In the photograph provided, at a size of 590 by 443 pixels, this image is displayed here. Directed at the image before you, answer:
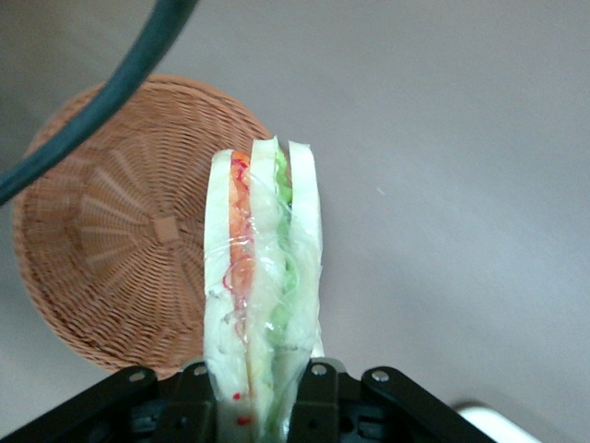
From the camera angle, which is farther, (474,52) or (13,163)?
(13,163)

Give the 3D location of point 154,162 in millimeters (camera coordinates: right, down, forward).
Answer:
(-151, -67, 376)

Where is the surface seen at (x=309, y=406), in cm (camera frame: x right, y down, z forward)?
(0.3, 4.7, 9.2)

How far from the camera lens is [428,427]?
89mm

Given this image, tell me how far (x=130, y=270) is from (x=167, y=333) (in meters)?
0.08

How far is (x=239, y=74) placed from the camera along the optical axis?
14.68 inches

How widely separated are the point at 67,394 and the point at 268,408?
43.9 cm

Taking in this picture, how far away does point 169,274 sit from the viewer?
0.38m

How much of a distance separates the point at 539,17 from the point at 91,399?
0.45 meters

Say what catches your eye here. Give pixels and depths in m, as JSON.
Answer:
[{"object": "sandwich", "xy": [263, 287], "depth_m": 0.122}, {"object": "basket", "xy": [121, 240], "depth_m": 0.387}]

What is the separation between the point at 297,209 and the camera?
0.14 metres

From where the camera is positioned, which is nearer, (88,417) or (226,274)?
(88,417)

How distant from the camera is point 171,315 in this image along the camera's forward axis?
0.38 m

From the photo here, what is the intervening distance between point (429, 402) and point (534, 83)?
0.36m

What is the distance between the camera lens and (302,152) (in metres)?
0.16

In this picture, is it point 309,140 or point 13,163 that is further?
point 13,163

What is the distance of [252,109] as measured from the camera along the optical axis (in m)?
0.37

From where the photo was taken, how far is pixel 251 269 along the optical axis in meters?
0.12
